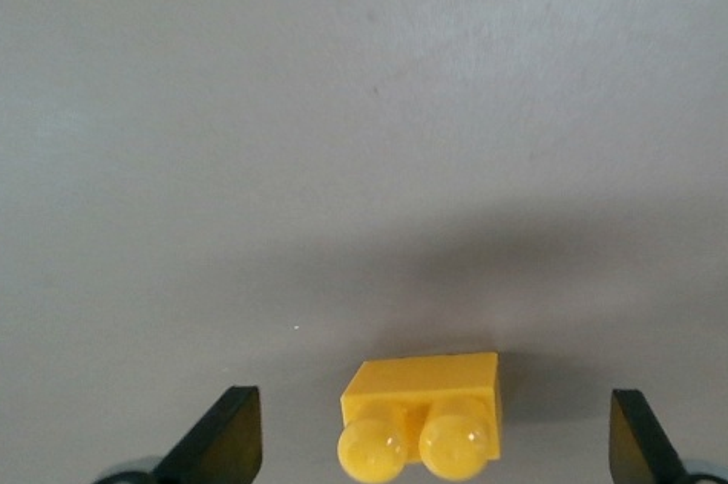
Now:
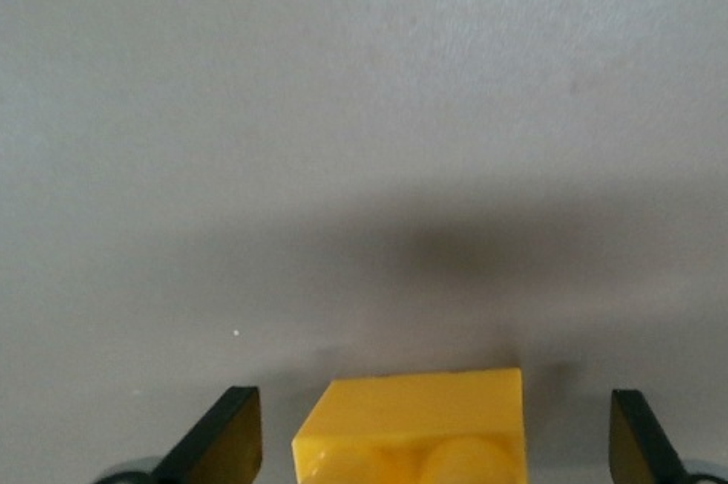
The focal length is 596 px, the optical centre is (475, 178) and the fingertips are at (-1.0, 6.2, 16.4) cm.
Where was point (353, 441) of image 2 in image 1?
[379, 398]
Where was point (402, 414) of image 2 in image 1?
[412, 381]
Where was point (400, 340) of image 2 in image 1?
[412, 332]
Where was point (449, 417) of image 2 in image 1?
[445, 383]
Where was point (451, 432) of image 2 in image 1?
[445, 392]
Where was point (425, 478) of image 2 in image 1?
[428, 422]
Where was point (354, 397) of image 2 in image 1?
[380, 371]
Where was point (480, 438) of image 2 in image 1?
[466, 396]
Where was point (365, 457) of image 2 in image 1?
[388, 408]
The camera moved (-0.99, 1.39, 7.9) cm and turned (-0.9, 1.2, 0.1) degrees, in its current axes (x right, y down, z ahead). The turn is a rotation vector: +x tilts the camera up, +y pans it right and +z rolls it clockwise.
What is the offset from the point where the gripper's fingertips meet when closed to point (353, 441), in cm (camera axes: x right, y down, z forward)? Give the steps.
Same point in image 1: (379, 398)
Lens distortion: small
With the camera's turn undone = (379, 398) rotated by (0.9, -1.2, -0.1) degrees = (367, 388)
Disparity in y = 388 − 441 = -53 px
Pixels from centre = 388 − 178 = 210 px
Depth = (focal length × move down − pixels from centre × move ahead) ÷ disparity = (596 × 1.39 − 210 × 7.9) ÷ (-53) = (828.44 − 1659) ÷ (-53) = -830.56 ÷ (-53) = 15.7 cm
Right of the camera = (x − centre x) × depth ÷ focal length = (353 − 475) × 15.7 ÷ 596 = -3.2 cm
Down from the camera = (y − centre y) × depth ÷ focal length = (441 − 178) × 15.7 ÷ 596 = 6.9 cm
From the fingertips = (right, down, depth) − fingertips = (-3.2, 6.9, 15.7) − (-1.0, 6.2, 16.4) = (-2.2, 0.7, -0.7) cm
Would the fingertips close on that exact spot? maybe
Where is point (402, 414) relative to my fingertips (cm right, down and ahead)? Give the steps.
Same point in image 1: (412, 381)
Lens distortion: small
With the camera's turn undone = (412, 381) rotated by (0.9, -1.2, -0.1) degrees = (400, 371)
Disparity in y = 371 − 414 = -43 px
Pixels from centre = 371 − 178 = 193 px
Depth = (focal length × move down − pixels from centre × move ahead) ÷ disparity = (596 × 1.39 − 193 × 7.9) ÷ (-43) = (828.44 − 1524.7) ÷ (-43) = -696.26 ÷ (-43) = 16.2 cm
Right of the camera = (x − centre x) × depth ÷ focal length = (402 − 475) × 16.2 ÷ 596 = -2.0 cm
Down from the camera = (y − centre y) × depth ÷ focal length = (414 − 178) × 16.2 ÷ 596 = 6.4 cm
From the fingertips = (right, down, depth) − fingertips = (-2.0, 6.4, 16.2) − (-1.0, 6.2, 16.4) = (-1.0, 0.2, -0.2) cm
Would the fingertips close on that exact spot? yes
